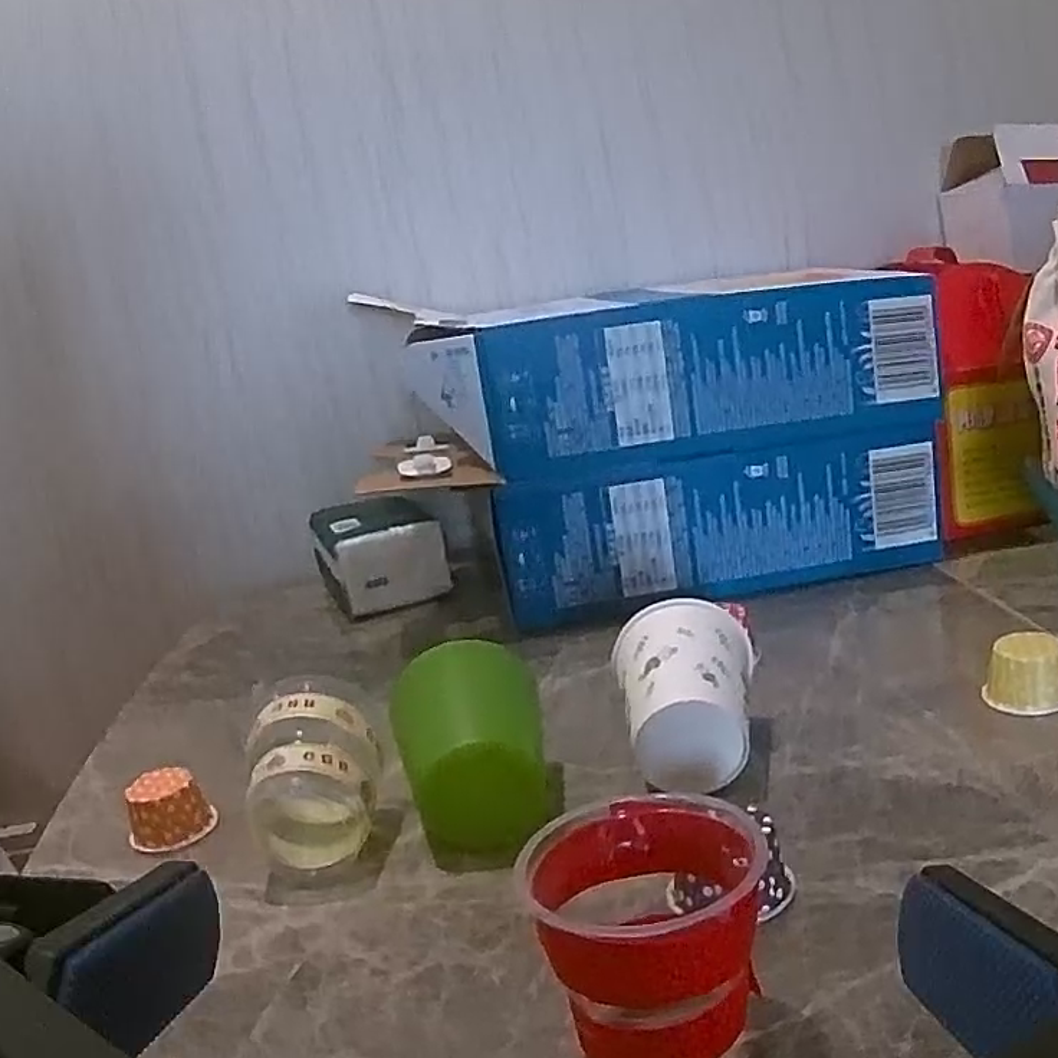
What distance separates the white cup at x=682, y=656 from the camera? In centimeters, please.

Around 47.3 centimeters.

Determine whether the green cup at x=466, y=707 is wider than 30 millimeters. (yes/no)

yes

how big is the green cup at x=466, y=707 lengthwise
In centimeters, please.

About 9.8 centimeters.

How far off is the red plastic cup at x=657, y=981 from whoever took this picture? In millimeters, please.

I'd estimate 278 millimeters.

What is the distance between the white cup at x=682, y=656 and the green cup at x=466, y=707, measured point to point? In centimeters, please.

About 9.8 centimeters.

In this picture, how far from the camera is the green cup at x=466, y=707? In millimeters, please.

The depth is 455 millimeters.

